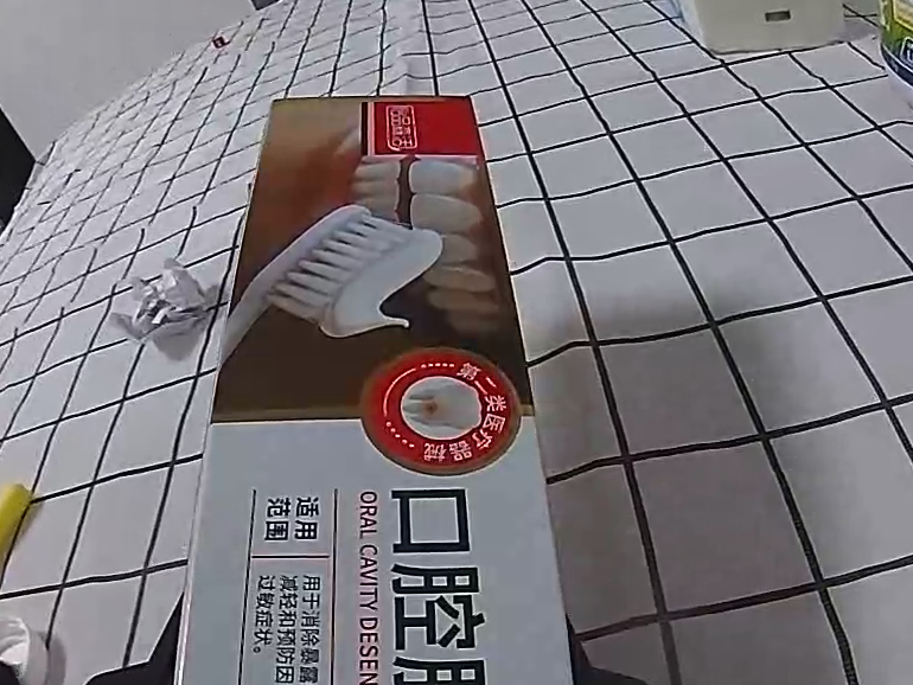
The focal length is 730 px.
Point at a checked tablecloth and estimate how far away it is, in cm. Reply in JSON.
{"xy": [899, 468], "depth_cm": 15.0}
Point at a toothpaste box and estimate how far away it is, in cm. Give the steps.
Location: (365, 622)
Edges: (184, 622), (563, 619)
Span in the image = √((563 - 184)² + (622 - 619)²) = 379 px
True span ≈ 5.3 cm
Distance = focal length × true span / span in the image = 730 × 5.3 / 379 = 10.2 cm
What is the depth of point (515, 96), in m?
0.36
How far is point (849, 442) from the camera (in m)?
0.16
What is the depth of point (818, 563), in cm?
14.5
